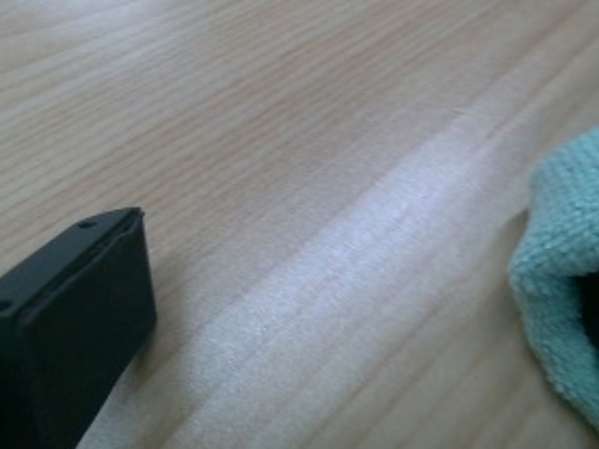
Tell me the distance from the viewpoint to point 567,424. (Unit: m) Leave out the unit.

0.086

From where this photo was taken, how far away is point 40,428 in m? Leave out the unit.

0.062

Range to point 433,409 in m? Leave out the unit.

0.089

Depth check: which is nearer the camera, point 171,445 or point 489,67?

point 171,445

